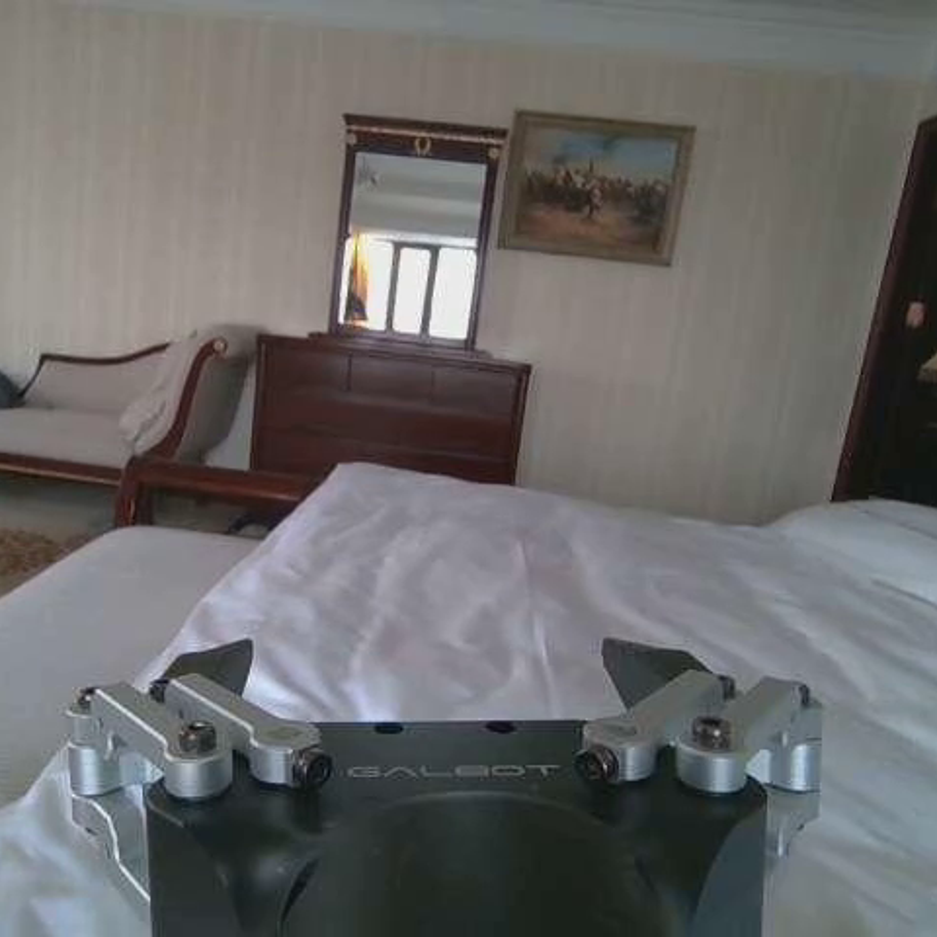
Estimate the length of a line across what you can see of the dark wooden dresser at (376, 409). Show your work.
Real span ≈ 113.2 cm
Endpoints: (256, 402), (521, 419)
Span in pixels = sqrt((521 - 256)^2 + (419 - 402)^2) = 266 px
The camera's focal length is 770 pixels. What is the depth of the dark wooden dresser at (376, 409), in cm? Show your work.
Depth = focal length * real span / span in pixels = 770 * 113.2 / 266 = 327.7 cm
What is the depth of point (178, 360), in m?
3.194
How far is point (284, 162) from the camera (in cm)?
357.4
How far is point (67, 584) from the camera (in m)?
1.392
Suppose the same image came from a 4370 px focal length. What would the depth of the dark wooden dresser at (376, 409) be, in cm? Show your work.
Depth = focal length * real span / span in pixels = 4370 * 113.2 / 266 = 1859.7 cm
